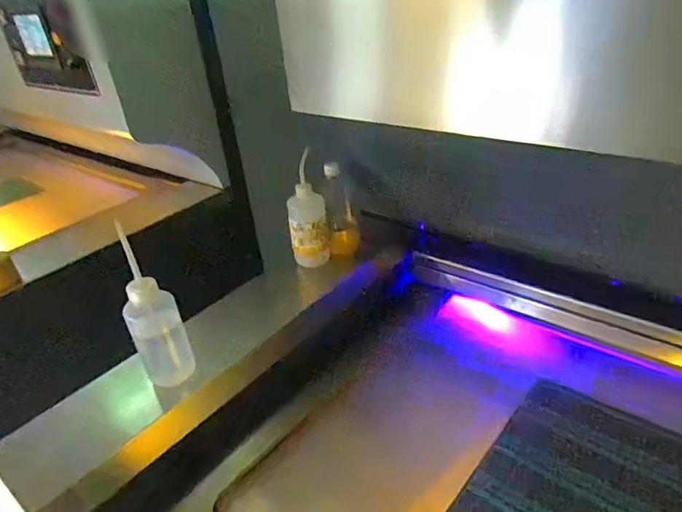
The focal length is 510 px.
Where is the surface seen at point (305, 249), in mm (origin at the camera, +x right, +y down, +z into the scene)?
(-72, -14, 1042)

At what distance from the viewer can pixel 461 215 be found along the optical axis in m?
1.14

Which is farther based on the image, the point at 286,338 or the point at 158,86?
the point at 158,86

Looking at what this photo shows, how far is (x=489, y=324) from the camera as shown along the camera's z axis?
1.19 meters

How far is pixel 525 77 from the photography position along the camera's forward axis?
231.2cm

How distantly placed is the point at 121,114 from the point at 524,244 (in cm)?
102.2

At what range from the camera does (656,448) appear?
79.1 centimetres

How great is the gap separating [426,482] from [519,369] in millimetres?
425

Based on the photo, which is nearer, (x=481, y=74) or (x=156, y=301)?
(x=156, y=301)

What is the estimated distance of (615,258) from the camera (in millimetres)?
1078

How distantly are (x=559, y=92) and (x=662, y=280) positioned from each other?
1344 millimetres

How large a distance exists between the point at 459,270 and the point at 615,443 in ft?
1.58

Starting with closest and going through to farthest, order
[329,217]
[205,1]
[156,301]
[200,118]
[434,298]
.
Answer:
[156,301] < [329,217] < [434,298] < [205,1] < [200,118]

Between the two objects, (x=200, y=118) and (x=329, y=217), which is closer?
(x=329, y=217)

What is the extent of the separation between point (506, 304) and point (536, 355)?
0.440 feet

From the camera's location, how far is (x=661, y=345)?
106.2 cm

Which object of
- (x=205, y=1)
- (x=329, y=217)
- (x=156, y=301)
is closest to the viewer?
(x=156, y=301)

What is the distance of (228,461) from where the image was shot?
2.702 ft

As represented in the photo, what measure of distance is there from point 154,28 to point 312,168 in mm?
623

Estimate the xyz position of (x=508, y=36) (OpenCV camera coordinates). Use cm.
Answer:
(77.0, -100.9, 237.2)

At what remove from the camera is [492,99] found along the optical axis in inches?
98.75

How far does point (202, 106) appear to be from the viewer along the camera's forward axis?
4.748ft

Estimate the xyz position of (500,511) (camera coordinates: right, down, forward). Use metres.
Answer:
(0.225, 0.359, 0.724)
